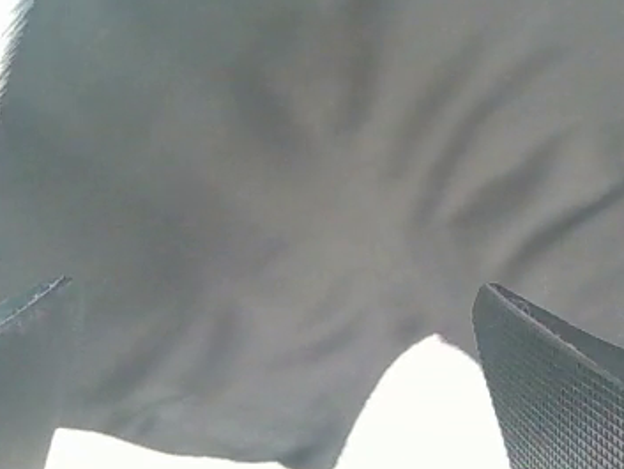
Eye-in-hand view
<question>Give me the range from the camera to the spot at pixel <117, 50>. Round it.</question>
<answer>7in</answer>
<question>Would the spot at pixel <228, 422> be more than 14in from the camera in this shot? (Y/N)</question>
<answer>N</answer>
<question>Give the depth of the spot at pixel <62, 94> relative to the camera. Round it.</question>
<answer>7in</answer>
<question>How far from the spot at pixel <402, 30> is the spot at pixel <451, 324>? Round it.</question>
<answer>4in</answer>
<question>Is the spot at pixel <149, 257> less than 5in from the camera? (Y/N)</question>
<answer>N</answer>
<question>Give me the direct distance from the spot at pixel <55, 121> to the spot at pixel <117, 50>. Round it.</question>
<answer>1in</answer>
<question>What distance separates the spot at pixel <451, 324> from the camera? Round it.</question>
<answer>10in</answer>
<question>What distance is the spot at pixel <402, 30> from the camera at? Round it.</question>
<answer>8in</answer>
